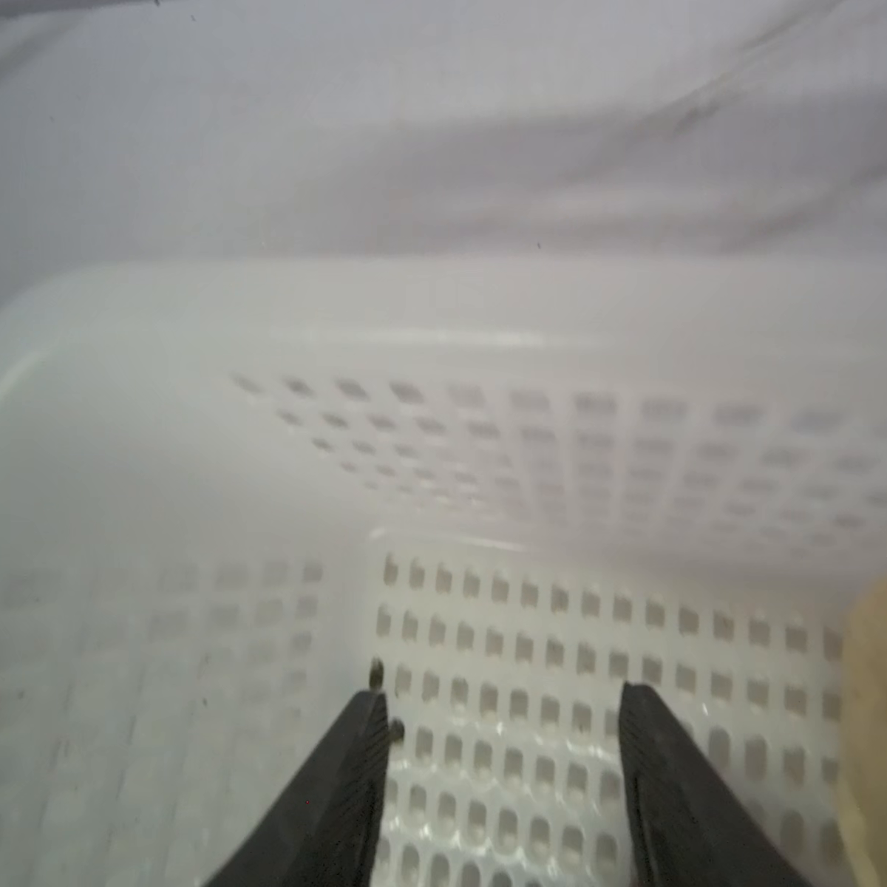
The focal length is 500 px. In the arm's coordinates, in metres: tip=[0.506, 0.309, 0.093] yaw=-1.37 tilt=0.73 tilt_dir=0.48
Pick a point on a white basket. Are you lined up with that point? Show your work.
White basket: pixel (529, 478)
Going straight down, the gripper lands at: (544, 647)
Error right in the image ≈ 0.006 m, after correcting for the viewing angle (in raw pixels, the point is left of the landing spot)
Error up in the image ≈ 0.043 m
Image right, in the arm's axes = (cos(yaw), sin(yaw)) = (cos(-1.37), sin(-1.37)) = (0.199, -0.980)
Image up, in the arm's axes = (-sin(yaw), cos(yaw)) = (0.980, 0.199)
Move = error right * image right + error up * image up = 0.006 * (0.199, -0.980) + 0.043 * (0.980, 0.199) = (0.043, 0.003) m
New position = tip + move = (0.506, 0.309) + (0.043, 0.003) = (0.549, 0.312) m
Distance to move = sqrt(0.043^2 + 0.003^2) = 0.043 m
Lined up (within 0.02 m)? 0.043 >= 0.02, so no
